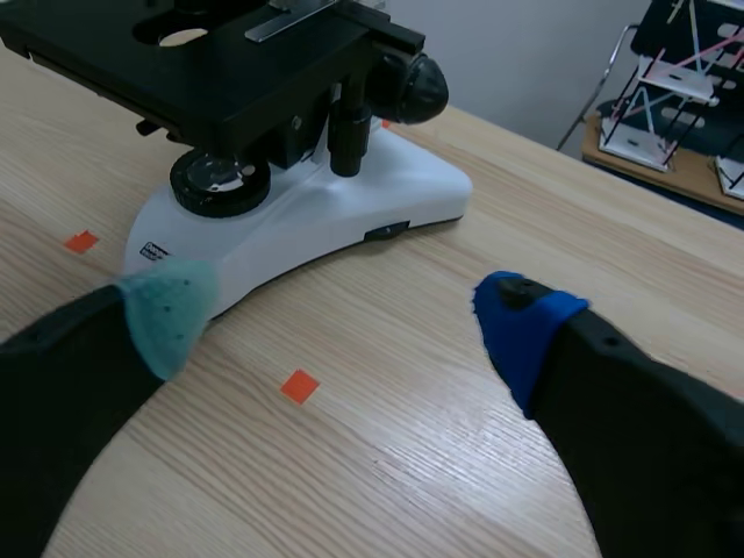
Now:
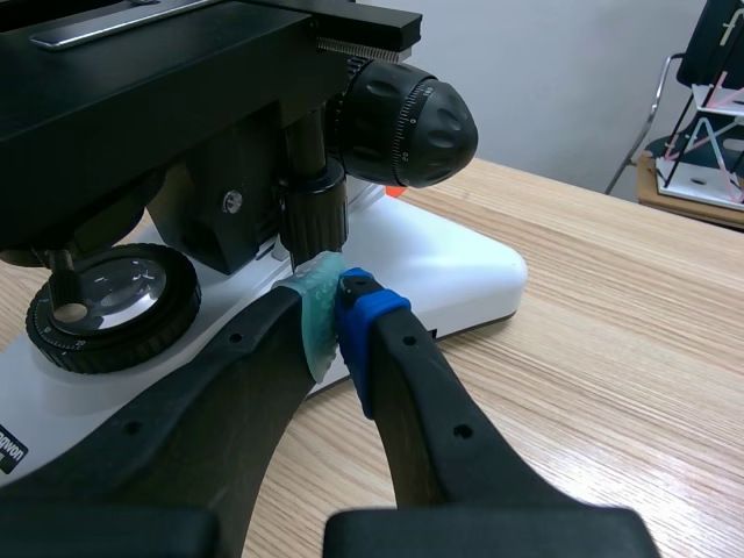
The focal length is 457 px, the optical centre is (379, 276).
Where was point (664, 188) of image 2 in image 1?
[604, 146]
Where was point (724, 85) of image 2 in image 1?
[663, 59]
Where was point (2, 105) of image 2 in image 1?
[255, 73]
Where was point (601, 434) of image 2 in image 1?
hidden
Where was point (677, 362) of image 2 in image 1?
[561, 257]
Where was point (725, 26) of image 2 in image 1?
[673, 6]
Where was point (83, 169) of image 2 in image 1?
[281, 103]
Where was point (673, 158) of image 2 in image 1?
[615, 120]
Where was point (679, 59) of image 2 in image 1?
[634, 30]
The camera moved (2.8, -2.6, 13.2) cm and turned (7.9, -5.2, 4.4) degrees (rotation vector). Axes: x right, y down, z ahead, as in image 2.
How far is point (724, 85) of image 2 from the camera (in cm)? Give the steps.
Match in image 1: (663, 59)
Lens distortion: small
With the camera's turn undone = (663, 59) rotated by (-7.9, 5.2, -4.4) degrees = (689, 99)
Disparity in x = 689 - 724 = -35 px
Pixels from centre = 689 - 379 = 310 px
Depth = (focal length * move right - pixels from centre * move ahead) / disparity = (457 * 2.8 - 310 * 13.2) / (-35) = (1279.6 - 4092) / (-35) = -2812.4 / (-35) = 80.4 cm
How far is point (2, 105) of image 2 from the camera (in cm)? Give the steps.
Match in image 1: (255, 73)
Lens distortion: small
With the camera's turn undone = (255, 73) rotated by (-7.9, 5.2, -4.4) degrees = (292, 156)
Disparity in x = 292 - 2 = 290 px
Pixels from centre = 292 - 379 = -87 px
Depth = (focal length * move right - pixels from centre * move ahead) / disparity = (457 * 2.8 - (-87) * 13.2) / 290 = (1279.6 - (-1148.4)) / 290 = 2428 / 290 = 8.4 cm
